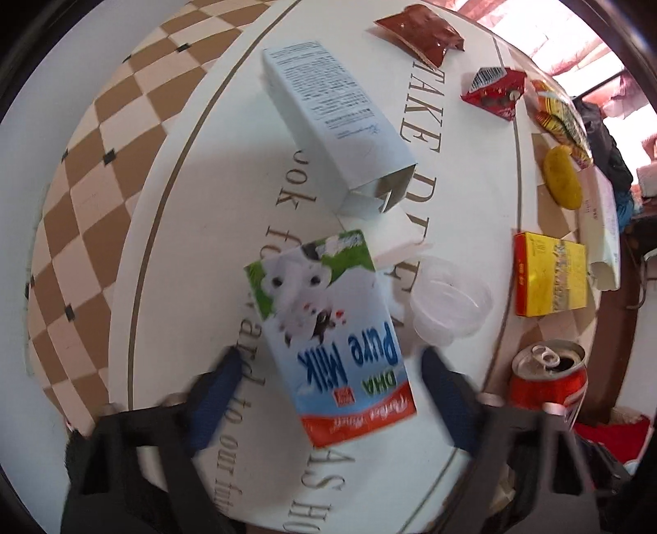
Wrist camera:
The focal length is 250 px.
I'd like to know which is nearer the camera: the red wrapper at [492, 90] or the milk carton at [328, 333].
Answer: The milk carton.
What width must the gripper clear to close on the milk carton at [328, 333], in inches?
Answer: 1.9 in.
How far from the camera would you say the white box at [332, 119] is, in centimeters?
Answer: 9.4 cm.
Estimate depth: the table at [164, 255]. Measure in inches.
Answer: 4.7 in.
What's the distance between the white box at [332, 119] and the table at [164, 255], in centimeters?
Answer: 11.3 cm.
